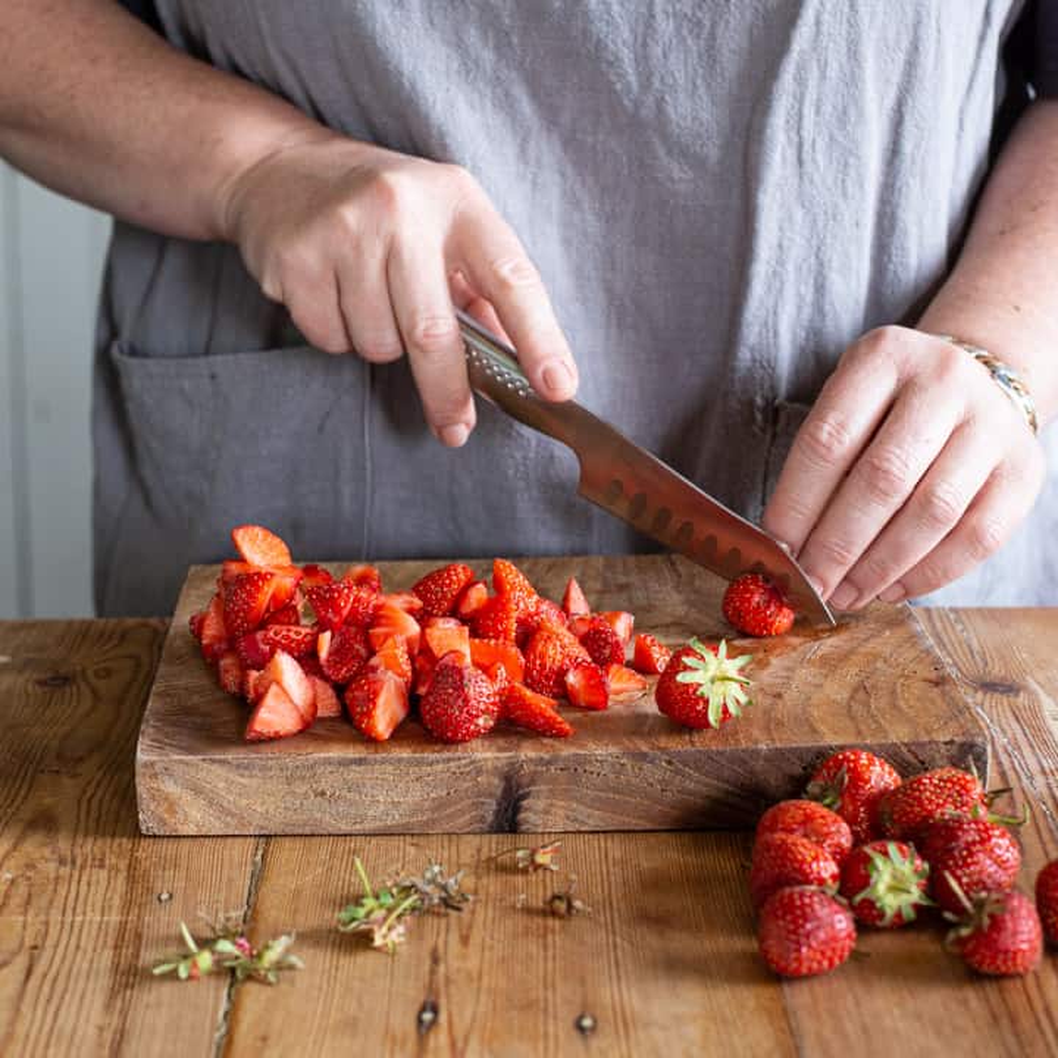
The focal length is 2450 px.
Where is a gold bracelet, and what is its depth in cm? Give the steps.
Pixel: (1002, 379)
Edge pixels: (952, 335), (1038, 435)
Size in the image = √((1038 − 952)² + (435 − 335)²) = 132 px
Real size ≈ 5.9 cm
Distance from the camera = focal length × real size / size in the image = 2450 × 5.9 / 132 = 109.5 cm
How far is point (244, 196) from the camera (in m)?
1.148
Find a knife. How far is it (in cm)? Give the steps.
Pixel: (638, 478)
Edge pixels: (456, 313), (832, 622)
Size in the image = √((832 − 456)² + (622 − 313)²) = 487 px
Real size ≈ 22.3 cm
Distance from the camera = focal length × real size / size in the image = 2450 × 22.3 / 487 = 112.2 cm
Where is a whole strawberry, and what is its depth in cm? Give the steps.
Pixel: (930, 801)
Edge pixels: (877, 817), (980, 785)
Size in the image = √((980 − 877)² + (817 − 785)²) = 108 px
Real size ≈ 4.1 cm
Distance from the camera = focal length × real size / size in the image = 2450 × 4.1 / 108 = 93.0 cm
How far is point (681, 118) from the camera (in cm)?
115.4
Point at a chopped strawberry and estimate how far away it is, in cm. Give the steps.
Pixel: (459, 701)
Edge pixels: (456, 654), (462, 741)
Size in the image = √((462 − 456)² + (741 − 654)²) = 87 px
Real size ≈ 3.5 cm
Distance from the camera = focal length × real size / size in the image = 2450 × 3.5 / 87 = 98.6 cm
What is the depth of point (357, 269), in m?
1.106
